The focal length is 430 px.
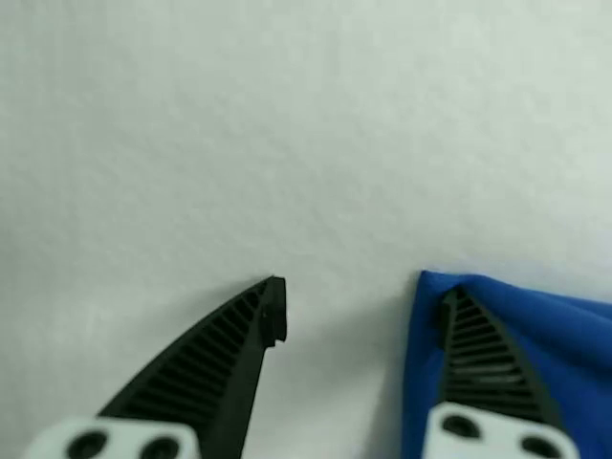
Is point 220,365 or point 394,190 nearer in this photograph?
point 220,365

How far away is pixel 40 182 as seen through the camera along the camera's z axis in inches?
5.00

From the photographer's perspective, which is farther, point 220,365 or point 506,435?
point 220,365

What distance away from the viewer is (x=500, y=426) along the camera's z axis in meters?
0.072

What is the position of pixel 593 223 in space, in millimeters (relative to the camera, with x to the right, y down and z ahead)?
(88, -2, 133)

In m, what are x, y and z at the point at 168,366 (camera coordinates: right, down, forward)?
(-0.028, 0.028, 0.090)

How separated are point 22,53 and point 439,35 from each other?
11.6 cm

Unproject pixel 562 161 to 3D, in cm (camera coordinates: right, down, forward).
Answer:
(7.5, -2.0, 12.7)

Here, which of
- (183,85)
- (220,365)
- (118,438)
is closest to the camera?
(118,438)

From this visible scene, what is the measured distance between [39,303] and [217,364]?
7.8 centimetres

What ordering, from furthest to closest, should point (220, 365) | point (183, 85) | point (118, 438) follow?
point (183, 85), point (220, 365), point (118, 438)

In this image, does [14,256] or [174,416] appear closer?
[174,416]

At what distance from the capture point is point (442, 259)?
133 millimetres

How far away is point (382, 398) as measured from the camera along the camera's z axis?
0.473ft

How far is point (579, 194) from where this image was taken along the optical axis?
13.1 cm

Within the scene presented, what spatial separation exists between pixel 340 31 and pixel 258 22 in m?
0.023

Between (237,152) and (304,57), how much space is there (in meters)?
0.033

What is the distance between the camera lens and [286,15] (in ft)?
0.391

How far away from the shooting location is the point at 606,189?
0.425ft

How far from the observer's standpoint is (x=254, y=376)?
0.108m

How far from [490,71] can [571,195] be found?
44 mm

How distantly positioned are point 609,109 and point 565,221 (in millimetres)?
34

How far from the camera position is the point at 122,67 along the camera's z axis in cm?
12.1
